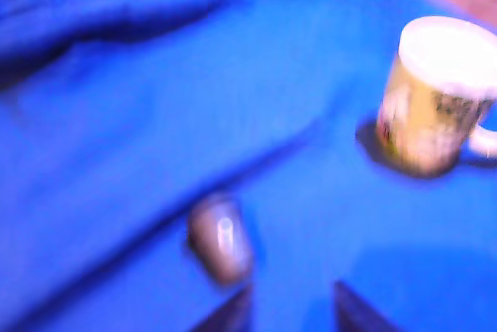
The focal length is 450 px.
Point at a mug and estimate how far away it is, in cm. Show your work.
Pixel: (422, 88)
Edges: (441, 171), (482, 27)
Size in the image = √((482 - 441)² + (171 - 27)²) = 150 px
True size ≈ 11.0 cm
Depth = focal length × true size / size in the image = 450 × 11.0 / 150 = 33.0 cm
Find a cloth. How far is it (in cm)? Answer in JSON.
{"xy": [87, 154], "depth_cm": 30.6}
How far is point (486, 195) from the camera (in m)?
0.332
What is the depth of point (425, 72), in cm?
29.5
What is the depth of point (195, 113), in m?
0.347
